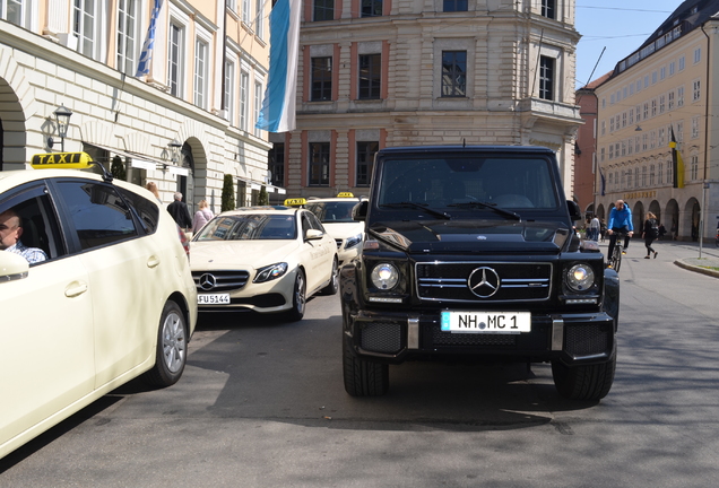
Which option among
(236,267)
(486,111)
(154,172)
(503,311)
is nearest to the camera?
(503,311)

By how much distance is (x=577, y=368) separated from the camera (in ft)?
16.8

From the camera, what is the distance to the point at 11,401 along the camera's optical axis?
3.52 metres

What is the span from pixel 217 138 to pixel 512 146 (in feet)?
71.8

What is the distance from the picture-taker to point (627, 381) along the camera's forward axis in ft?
19.8

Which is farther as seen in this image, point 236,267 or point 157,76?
point 157,76

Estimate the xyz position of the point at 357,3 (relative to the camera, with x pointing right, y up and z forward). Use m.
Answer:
(-0.10, 14.75, 45.91)

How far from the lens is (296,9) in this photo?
27.5m

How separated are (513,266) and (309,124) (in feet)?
143

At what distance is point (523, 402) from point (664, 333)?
3879 millimetres

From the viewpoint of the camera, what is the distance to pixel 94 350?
4.37 meters

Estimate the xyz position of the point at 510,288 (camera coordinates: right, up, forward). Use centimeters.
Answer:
(95, -28, 468)

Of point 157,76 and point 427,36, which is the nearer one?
point 157,76

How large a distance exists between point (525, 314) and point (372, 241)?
1.19 metres

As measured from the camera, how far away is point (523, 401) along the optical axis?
5.36 meters

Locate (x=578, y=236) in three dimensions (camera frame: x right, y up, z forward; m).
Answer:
(1.58, 0.05, 5.38)

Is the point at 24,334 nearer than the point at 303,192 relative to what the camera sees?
Yes

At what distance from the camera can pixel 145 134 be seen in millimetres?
20797

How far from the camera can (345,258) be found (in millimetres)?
15133

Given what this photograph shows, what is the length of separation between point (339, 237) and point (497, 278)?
10905 mm

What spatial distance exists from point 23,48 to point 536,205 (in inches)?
486

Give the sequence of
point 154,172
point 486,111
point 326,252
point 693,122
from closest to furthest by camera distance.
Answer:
point 326,252 → point 154,172 → point 486,111 → point 693,122

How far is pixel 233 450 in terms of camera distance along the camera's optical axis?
4215mm
